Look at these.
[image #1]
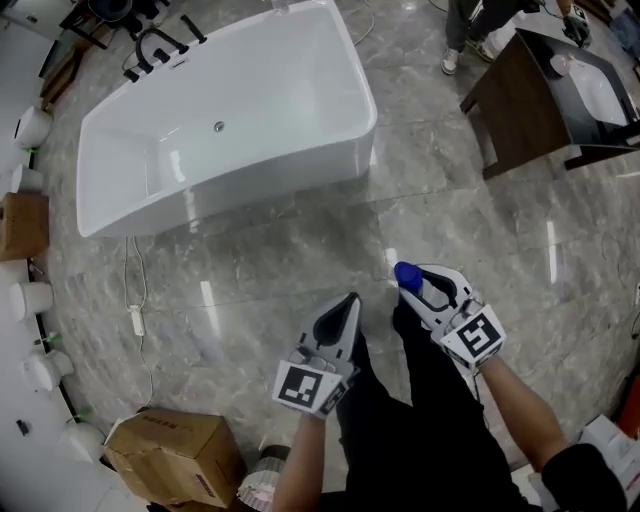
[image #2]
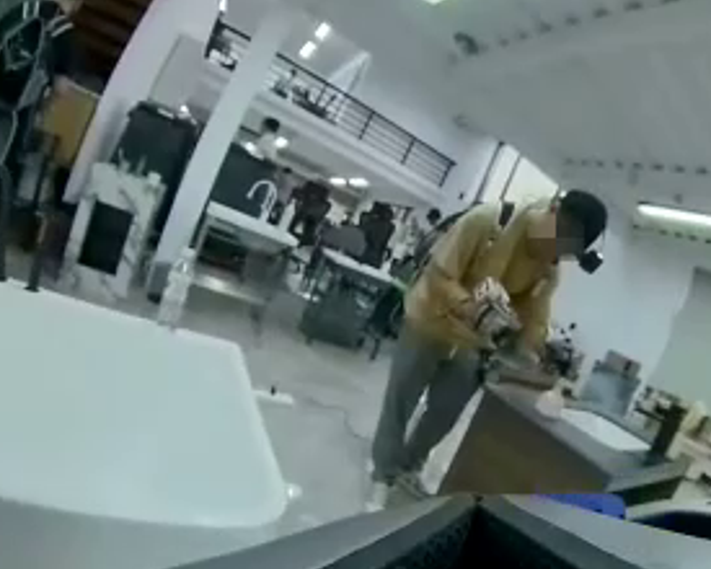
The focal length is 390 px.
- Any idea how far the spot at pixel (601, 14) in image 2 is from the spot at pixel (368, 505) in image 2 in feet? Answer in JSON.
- {"estimate_ft": 9.8}
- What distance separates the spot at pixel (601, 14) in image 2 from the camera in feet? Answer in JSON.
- {"estimate_ft": 6.0}
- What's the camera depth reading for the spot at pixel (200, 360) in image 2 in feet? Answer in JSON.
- {"estimate_ft": 3.3}
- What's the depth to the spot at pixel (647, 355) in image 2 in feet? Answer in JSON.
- {"estimate_ft": 12.4}
